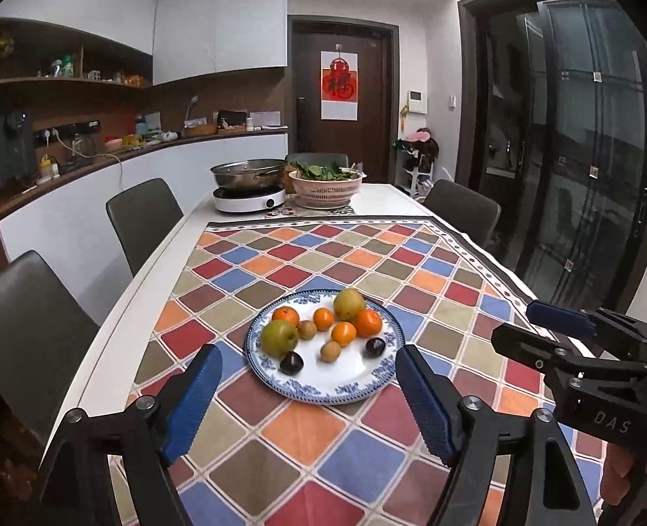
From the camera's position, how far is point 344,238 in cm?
68.6

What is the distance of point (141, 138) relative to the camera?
1613 mm

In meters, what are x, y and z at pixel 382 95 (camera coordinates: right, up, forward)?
(0.554, 1.535, 2.136)

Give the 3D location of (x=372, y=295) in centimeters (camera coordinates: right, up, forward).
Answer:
(8.6, -5.5, 47.1)

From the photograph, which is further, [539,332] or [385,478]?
[539,332]

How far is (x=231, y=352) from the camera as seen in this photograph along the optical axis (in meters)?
0.344

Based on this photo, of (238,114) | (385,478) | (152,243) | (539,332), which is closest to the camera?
(385,478)

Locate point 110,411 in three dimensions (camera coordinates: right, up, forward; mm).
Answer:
(-263, -182, 226)

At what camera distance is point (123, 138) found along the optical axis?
1.406 m

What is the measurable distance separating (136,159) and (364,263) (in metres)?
1.405

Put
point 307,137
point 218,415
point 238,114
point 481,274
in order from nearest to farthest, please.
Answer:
1. point 218,415
2. point 481,274
3. point 238,114
4. point 307,137

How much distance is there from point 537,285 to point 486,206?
0.916 meters

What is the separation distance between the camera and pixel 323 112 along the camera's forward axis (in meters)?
2.159

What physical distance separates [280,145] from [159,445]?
202.4 cm

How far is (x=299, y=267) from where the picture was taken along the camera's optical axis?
1.805 ft

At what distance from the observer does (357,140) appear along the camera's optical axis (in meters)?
2.319

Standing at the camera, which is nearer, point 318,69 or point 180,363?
point 180,363

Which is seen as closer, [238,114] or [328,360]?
[328,360]

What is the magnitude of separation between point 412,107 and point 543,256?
1641 millimetres

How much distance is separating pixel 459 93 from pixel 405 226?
160.0 cm

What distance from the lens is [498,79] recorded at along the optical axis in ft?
4.853

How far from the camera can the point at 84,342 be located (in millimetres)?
545

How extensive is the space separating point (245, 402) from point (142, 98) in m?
2.446
